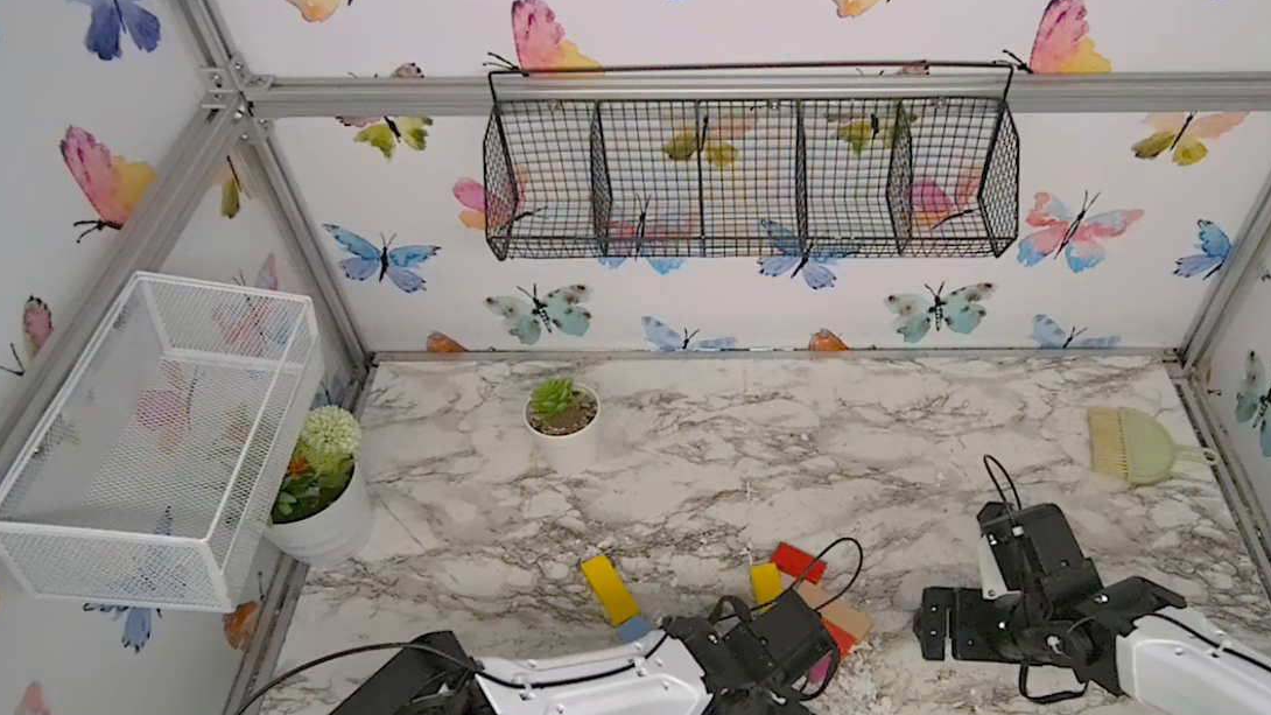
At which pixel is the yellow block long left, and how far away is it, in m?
(622, 608), 0.983 m
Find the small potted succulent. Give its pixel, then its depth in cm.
(562, 413), 105.8 cm
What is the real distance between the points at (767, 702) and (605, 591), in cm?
30.8
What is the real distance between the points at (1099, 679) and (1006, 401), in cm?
60.3
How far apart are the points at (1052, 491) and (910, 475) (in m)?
0.18
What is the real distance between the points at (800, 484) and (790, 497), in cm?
2.2
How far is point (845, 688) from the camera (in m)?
0.93
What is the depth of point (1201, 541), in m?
1.04
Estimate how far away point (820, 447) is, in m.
1.14
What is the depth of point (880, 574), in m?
1.01
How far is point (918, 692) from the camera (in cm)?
92.6
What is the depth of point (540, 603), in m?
0.99
